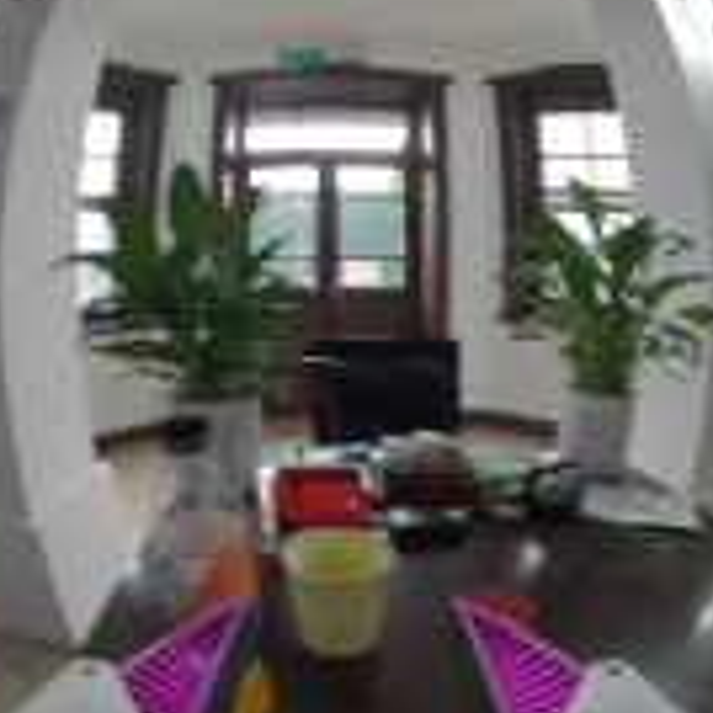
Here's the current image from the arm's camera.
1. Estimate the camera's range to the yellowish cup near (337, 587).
about 35.0 cm
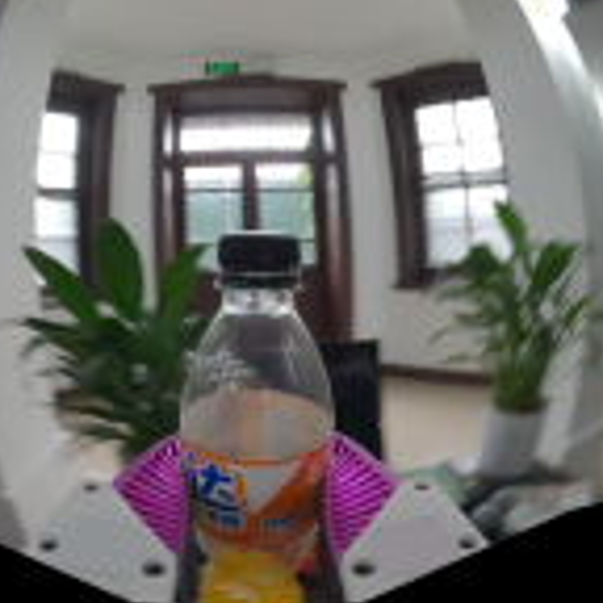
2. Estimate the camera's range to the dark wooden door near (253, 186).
about 355.5 cm
